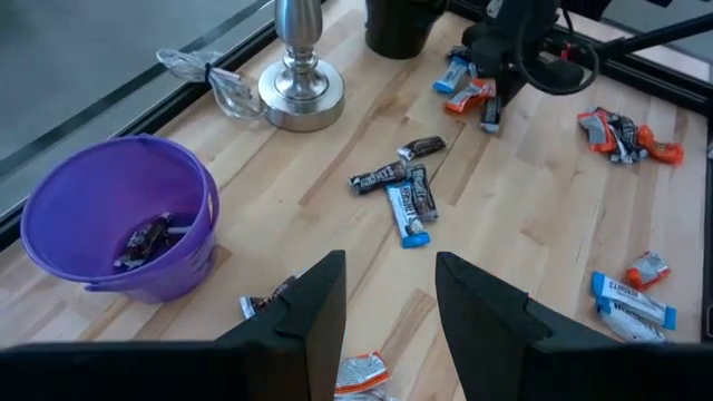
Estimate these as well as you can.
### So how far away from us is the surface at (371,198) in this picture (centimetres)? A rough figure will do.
It's 47 cm away.

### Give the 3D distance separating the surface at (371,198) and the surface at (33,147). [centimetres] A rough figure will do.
About 171 cm, straight-line.

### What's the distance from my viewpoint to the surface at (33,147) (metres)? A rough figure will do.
The depth is 1.48 m.

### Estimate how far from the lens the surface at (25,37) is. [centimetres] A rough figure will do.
Around 181 cm.

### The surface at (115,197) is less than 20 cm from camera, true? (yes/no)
no

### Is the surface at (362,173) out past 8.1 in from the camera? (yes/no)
yes

